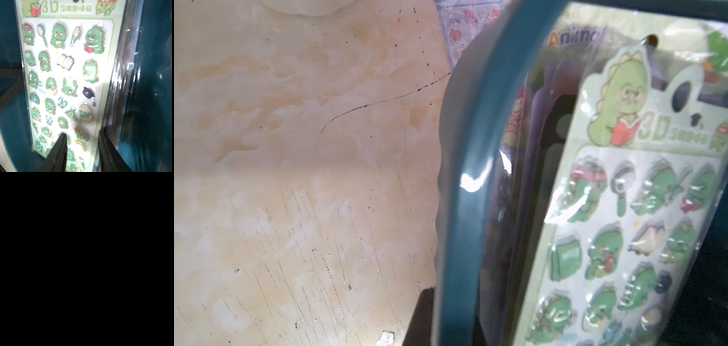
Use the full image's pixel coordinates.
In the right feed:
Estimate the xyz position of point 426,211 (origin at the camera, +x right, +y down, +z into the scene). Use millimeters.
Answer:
(-20, 29, 221)

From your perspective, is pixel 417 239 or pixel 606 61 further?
pixel 417 239

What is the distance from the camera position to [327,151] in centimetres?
20.1

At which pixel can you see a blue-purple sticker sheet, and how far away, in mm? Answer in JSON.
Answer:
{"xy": [468, 18], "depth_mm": 246}

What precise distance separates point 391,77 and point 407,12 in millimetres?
60

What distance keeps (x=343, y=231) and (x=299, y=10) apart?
0.16m

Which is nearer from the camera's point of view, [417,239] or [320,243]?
[320,243]

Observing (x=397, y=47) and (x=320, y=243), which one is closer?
(x=320, y=243)

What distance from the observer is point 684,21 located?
9.1 centimetres

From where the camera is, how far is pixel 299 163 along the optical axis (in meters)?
0.19

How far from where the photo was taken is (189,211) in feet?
0.56

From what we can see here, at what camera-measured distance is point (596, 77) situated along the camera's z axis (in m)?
0.08

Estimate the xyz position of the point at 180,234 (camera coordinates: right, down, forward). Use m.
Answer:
(-0.178, 0.038, 0.170)

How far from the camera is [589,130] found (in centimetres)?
8.5

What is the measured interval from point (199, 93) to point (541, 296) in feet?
0.80

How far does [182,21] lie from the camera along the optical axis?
0.18 m

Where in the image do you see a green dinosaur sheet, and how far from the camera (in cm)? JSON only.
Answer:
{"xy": [634, 236], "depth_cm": 10.7}

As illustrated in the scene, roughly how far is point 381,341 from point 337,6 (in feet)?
0.80

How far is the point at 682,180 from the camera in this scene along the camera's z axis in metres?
0.11
